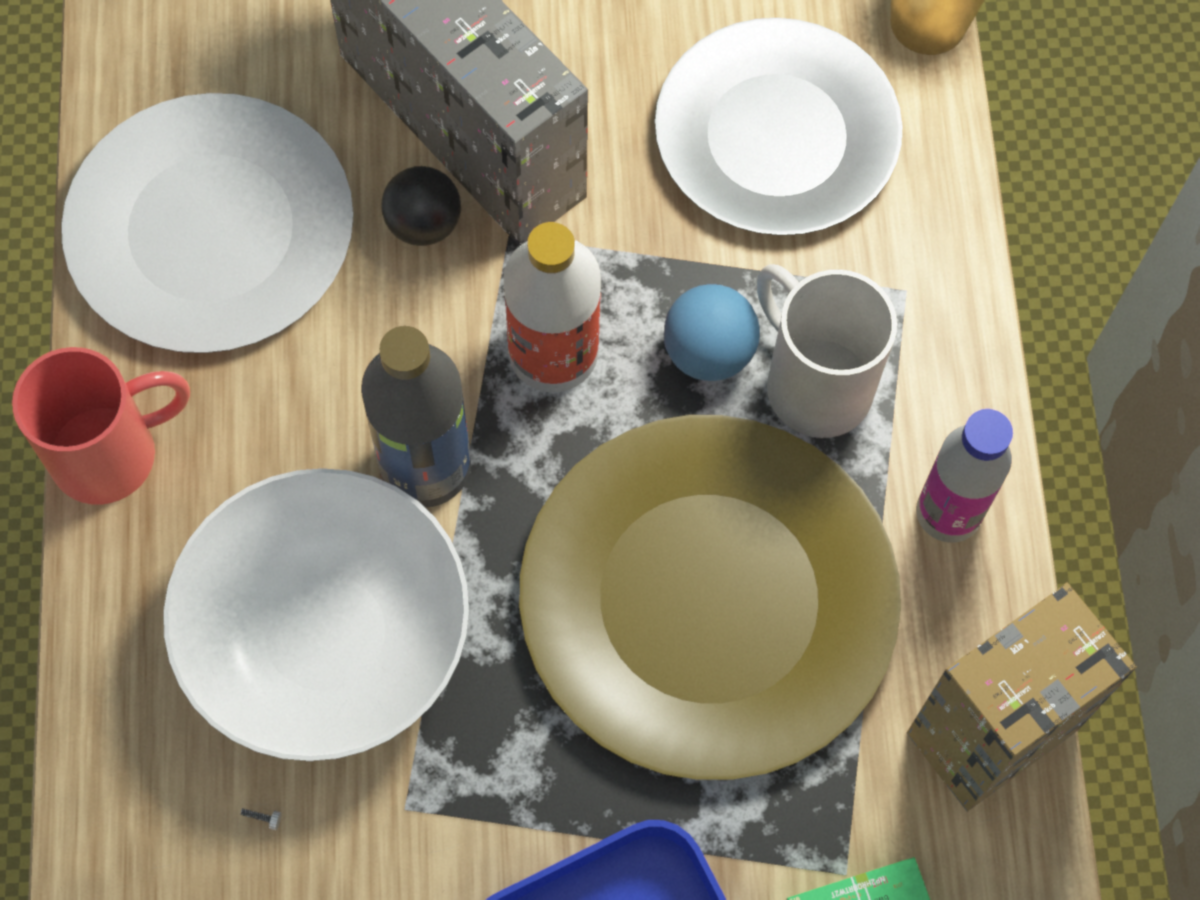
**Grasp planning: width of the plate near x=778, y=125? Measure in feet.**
0.6 feet

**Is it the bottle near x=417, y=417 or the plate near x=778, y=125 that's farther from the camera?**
The plate

